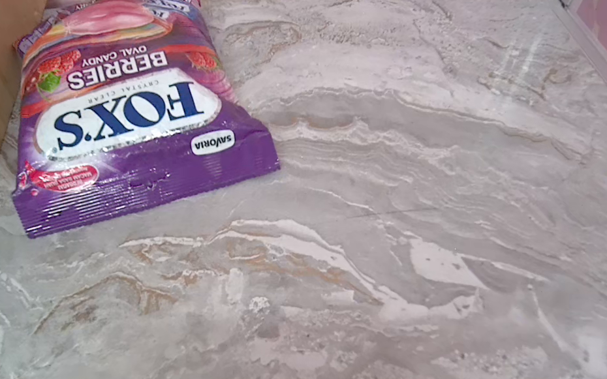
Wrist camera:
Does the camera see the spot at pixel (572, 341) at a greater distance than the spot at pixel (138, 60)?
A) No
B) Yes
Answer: A
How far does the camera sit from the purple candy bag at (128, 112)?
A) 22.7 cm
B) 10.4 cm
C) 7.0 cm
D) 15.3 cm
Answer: A
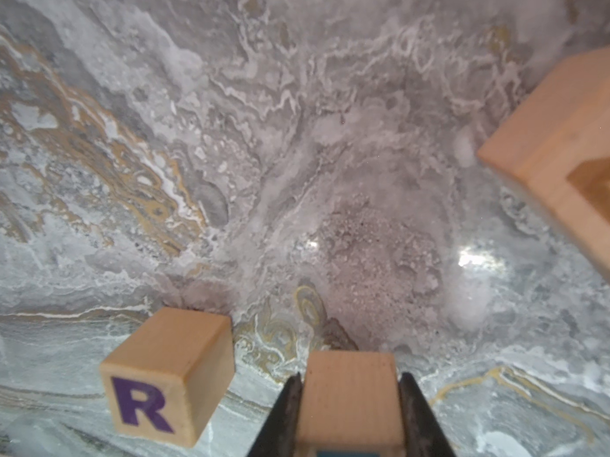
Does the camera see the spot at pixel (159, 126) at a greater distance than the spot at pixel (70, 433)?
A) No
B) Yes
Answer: A
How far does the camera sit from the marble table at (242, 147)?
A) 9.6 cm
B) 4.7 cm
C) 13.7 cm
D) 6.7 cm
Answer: A
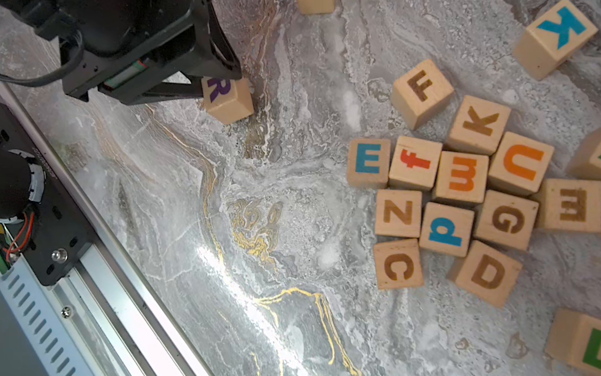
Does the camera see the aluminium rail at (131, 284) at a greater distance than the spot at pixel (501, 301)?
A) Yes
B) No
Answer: A
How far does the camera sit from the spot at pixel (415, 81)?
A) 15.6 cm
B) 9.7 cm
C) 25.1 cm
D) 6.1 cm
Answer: C
